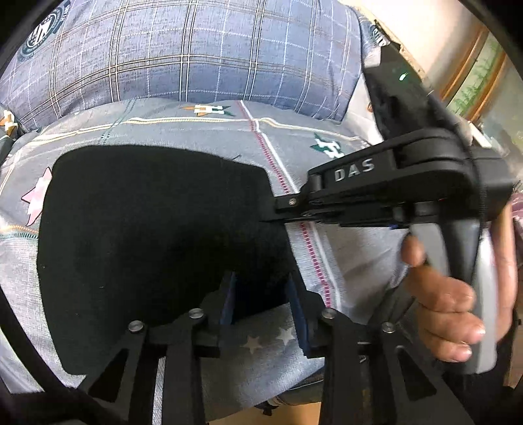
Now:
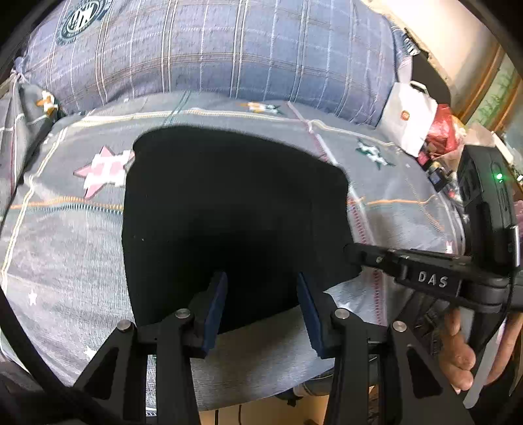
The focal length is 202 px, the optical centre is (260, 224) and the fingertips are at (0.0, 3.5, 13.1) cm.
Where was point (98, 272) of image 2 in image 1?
[38, 299]
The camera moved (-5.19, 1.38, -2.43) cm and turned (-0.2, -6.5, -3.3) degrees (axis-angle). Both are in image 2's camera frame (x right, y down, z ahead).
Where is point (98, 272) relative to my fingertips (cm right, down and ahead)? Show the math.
Same point in image 1: (38, 299)
Lens distortion: too large to triangulate
Depth by eye ~ 12.9 cm
Right of the camera ~ -14.1 cm
Down from the camera ~ 4.2 cm
From the fingertips = (right, down, depth) - fingertips = (-14.1, 4.2, 12.9) - (0.0, 3.5, 13.1) = (-14.1, 0.7, -0.2) cm
Between the fingers? no
